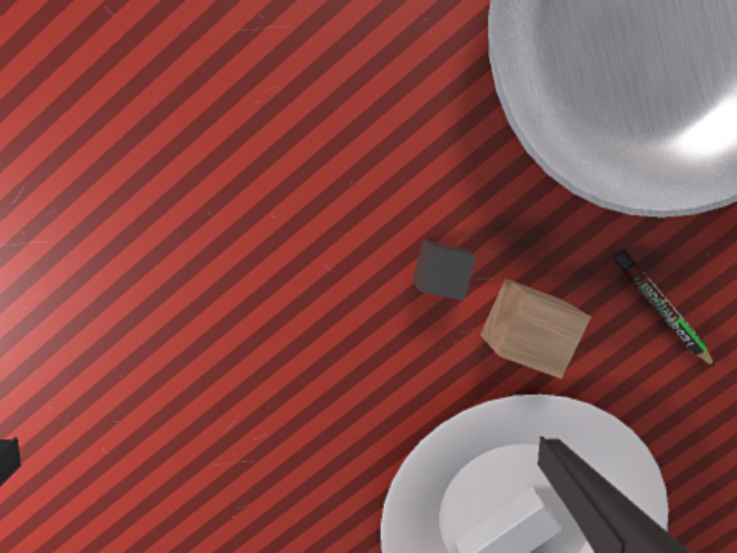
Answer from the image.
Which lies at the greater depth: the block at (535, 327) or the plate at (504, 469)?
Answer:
plate
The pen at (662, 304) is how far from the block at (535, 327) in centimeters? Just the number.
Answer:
8.3
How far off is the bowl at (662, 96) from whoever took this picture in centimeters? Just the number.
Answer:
29.3
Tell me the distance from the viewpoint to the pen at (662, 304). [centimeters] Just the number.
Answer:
31.1
